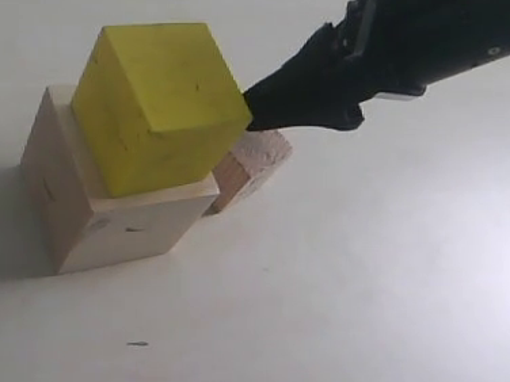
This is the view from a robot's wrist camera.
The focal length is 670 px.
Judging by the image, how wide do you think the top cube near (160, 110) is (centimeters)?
8.0 centimeters
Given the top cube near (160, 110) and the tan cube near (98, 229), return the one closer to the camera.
the top cube
